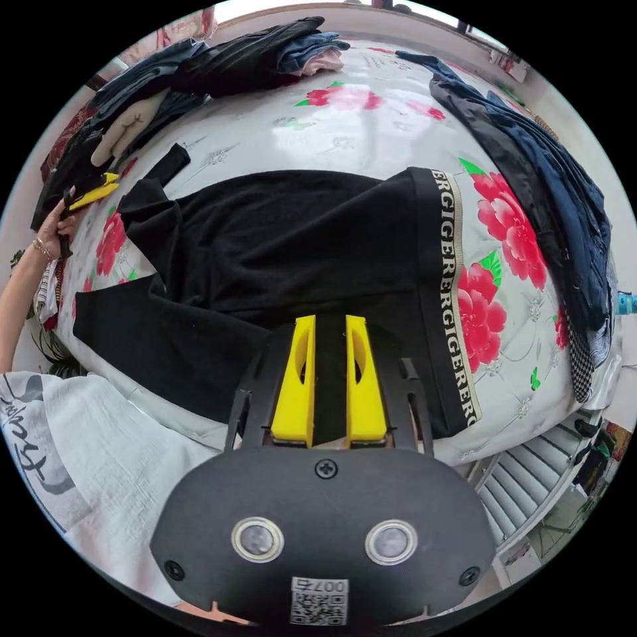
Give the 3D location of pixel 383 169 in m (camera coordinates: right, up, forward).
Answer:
(0.093, 0.222, 0.201)

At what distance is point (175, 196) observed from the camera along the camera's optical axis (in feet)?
0.752

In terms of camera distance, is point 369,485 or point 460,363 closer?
point 369,485

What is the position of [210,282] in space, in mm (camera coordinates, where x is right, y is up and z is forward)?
(-137, 54, 209)

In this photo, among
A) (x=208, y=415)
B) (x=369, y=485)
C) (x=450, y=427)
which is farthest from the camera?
(x=208, y=415)

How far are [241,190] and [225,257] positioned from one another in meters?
0.103

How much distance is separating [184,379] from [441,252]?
0.357 m

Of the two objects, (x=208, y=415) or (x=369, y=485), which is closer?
(x=369, y=485)

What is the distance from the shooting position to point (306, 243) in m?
0.192

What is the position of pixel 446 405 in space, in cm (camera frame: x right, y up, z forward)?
(15.5, -9.7, 18.2)

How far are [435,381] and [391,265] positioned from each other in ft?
0.472

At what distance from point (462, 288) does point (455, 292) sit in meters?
0.020

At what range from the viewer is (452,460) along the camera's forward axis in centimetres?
19.3

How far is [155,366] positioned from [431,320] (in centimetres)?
38.1

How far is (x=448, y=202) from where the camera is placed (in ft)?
0.479

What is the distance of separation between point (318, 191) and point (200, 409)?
32.8 cm

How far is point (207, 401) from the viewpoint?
0.687 feet

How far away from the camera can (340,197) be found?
0.639 feet

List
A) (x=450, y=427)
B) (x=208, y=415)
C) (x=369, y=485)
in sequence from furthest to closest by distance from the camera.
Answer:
(x=208, y=415) → (x=450, y=427) → (x=369, y=485)

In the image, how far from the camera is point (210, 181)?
0.729 feet

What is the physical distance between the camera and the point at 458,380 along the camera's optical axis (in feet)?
0.605

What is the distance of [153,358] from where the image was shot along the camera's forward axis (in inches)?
8.18

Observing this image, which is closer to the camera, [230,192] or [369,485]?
[369,485]
